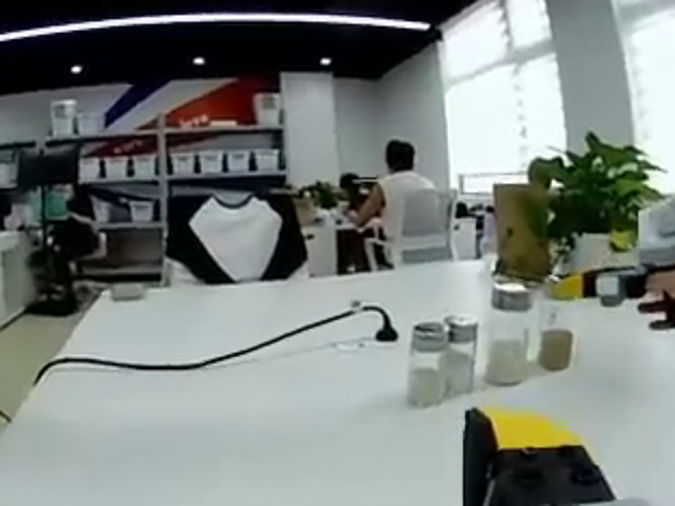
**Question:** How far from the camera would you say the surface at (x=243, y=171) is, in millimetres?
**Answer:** 5079 millimetres.

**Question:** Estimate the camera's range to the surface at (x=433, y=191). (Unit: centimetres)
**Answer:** 284.0 centimetres.

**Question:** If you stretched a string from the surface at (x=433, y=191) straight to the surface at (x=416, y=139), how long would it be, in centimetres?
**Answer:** 247.2 centimetres.

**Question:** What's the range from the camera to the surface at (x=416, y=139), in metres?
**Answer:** 5.117 metres.

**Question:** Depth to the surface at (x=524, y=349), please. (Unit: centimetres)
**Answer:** 53.8 centimetres.

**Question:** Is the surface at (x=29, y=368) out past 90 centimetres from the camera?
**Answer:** Yes.

